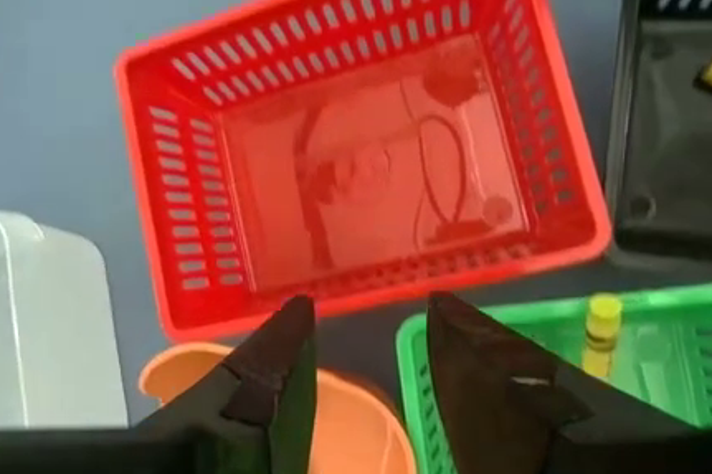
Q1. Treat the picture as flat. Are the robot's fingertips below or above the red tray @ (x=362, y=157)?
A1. below

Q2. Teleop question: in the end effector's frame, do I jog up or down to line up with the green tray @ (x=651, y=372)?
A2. down

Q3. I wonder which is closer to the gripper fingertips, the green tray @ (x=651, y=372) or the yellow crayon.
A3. yellow crayon

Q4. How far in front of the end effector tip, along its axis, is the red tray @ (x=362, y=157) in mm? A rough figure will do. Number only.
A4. 134

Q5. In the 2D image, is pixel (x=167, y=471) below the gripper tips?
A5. yes

